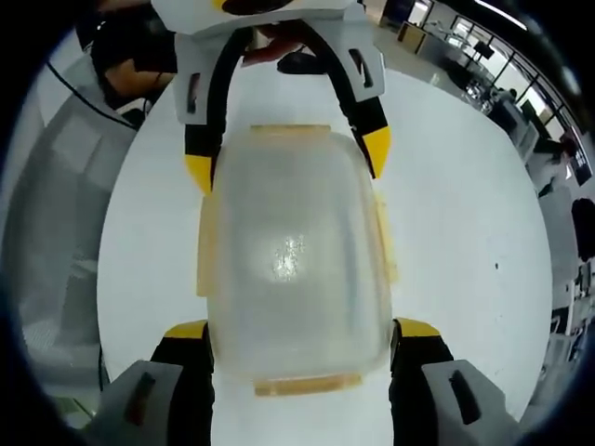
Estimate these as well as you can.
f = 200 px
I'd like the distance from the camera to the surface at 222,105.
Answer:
9.9 centimeters, roughly.
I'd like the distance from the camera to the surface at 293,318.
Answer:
12.0 centimeters, roughly.
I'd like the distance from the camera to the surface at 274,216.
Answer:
14.0 centimeters, roughly.
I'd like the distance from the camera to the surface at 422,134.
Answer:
26.2 centimeters, roughly.
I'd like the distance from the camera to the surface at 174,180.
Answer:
19.8 centimeters, roughly.
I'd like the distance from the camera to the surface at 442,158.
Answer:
25.0 centimeters, roughly.
